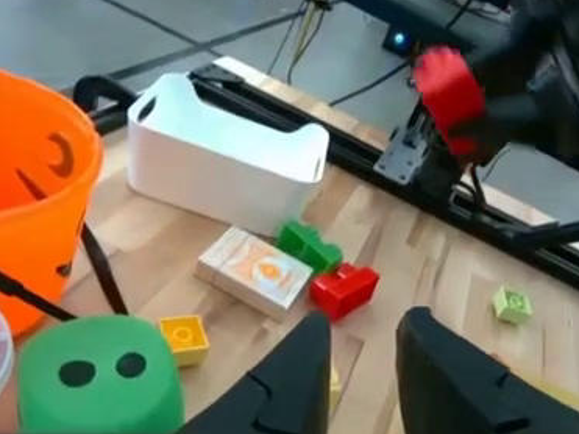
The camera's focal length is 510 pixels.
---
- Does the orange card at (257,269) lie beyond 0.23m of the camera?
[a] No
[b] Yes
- [b] Yes
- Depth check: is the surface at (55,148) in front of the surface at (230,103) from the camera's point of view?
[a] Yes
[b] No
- [a] Yes
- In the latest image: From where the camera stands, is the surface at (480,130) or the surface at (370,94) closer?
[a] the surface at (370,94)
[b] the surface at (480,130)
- [b] the surface at (480,130)
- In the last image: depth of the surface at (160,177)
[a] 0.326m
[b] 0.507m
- [b] 0.507m
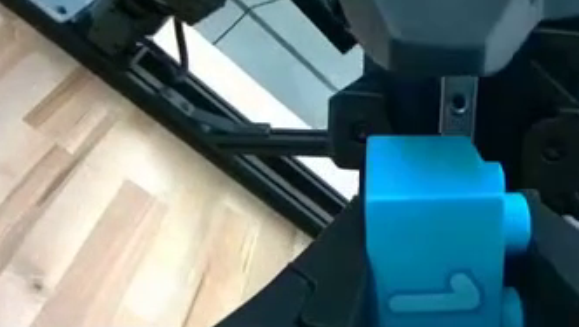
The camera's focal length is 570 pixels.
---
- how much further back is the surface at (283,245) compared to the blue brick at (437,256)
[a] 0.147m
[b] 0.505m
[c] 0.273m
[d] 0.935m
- [b] 0.505m
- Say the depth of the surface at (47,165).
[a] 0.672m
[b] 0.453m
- [b] 0.453m
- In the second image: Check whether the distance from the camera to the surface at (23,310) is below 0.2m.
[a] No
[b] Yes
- [a] No
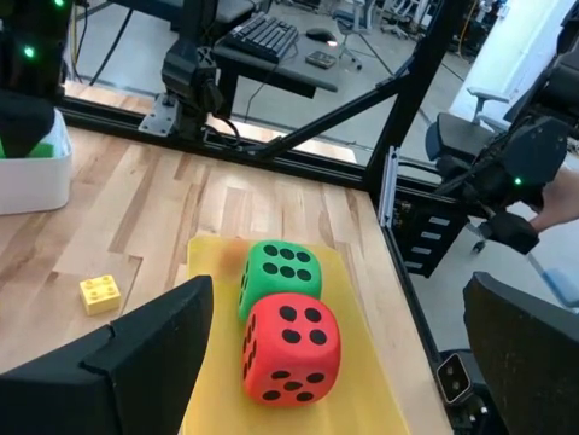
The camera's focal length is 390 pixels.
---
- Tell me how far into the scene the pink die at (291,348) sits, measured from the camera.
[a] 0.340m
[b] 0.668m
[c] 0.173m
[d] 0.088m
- [a] 0.340m
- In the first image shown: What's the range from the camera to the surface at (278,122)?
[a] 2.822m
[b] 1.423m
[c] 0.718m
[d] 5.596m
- [c] 0.718m
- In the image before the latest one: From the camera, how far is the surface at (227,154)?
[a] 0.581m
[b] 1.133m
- [a] 0.581m
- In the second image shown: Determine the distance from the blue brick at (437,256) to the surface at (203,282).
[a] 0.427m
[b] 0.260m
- [a] 0.427m
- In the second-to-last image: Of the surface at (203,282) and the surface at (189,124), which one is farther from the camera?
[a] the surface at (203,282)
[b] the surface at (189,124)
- [b] the surface at (189,124)
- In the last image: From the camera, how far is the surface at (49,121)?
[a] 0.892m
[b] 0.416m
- [b] 0.416m
